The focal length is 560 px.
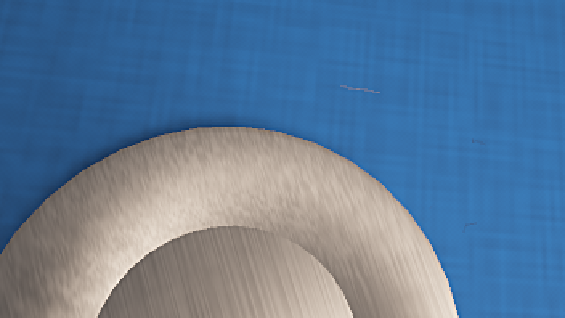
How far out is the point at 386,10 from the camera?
0.29 metres

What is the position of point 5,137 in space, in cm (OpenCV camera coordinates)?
(-12.2, -1.0, 26.7)

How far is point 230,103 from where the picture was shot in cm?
27.3

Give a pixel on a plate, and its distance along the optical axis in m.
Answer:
(209, 299), 0.245 m

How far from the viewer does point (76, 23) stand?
0.926ft

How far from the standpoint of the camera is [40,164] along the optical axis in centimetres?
26.4

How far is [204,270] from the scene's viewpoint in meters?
0.25

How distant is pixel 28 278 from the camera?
0.24m

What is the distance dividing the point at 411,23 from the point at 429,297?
14.0 centimetres

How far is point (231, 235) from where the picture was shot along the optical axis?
0.25m

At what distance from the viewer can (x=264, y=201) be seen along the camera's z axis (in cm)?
25.2

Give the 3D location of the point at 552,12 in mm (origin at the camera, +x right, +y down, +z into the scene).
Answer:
(147, -80, 288)
